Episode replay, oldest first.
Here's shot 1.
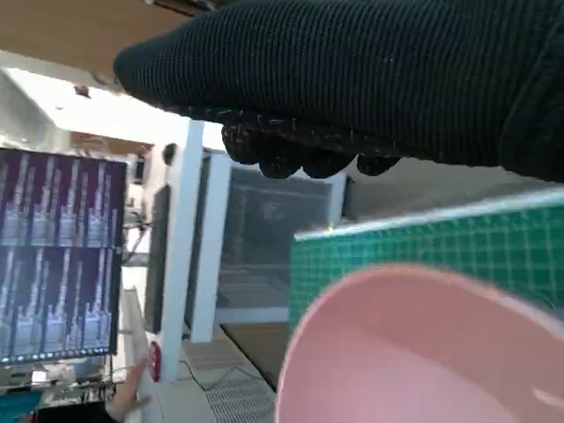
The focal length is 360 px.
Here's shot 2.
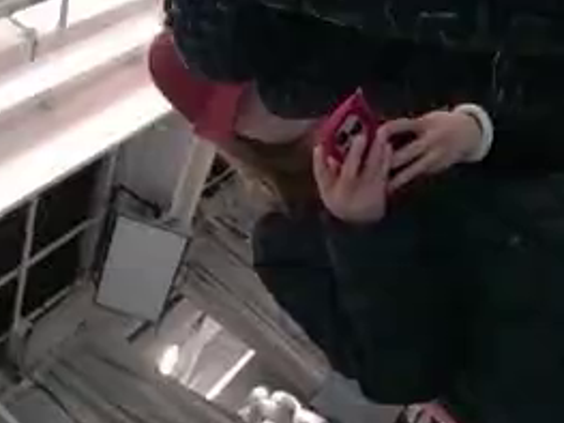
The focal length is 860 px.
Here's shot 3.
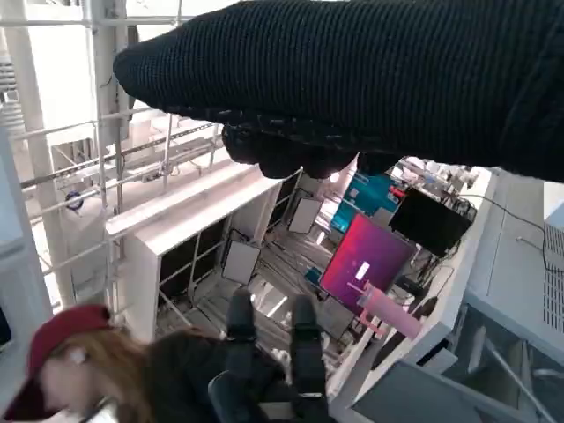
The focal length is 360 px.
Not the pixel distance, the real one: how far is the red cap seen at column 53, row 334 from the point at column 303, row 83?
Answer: 76.5 centimeters
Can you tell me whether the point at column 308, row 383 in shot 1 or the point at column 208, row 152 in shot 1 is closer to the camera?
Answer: the point at column 308, row 383 in shot 1
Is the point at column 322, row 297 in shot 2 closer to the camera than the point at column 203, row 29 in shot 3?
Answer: no
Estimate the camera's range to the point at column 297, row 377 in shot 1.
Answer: 18.4 centimeters
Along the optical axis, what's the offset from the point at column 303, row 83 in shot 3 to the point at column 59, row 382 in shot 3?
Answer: 55.9 centimeters
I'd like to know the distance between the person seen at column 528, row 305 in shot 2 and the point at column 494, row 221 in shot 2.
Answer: 9.7 centimeters
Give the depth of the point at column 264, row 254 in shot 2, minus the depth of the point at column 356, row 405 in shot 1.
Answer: 88.1 centimeters
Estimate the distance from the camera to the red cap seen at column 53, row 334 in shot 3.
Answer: 65.0 centimeters
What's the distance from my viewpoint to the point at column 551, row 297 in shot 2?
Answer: 90.1 centimeters
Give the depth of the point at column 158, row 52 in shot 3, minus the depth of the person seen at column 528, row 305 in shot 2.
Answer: -83.3 centimeters
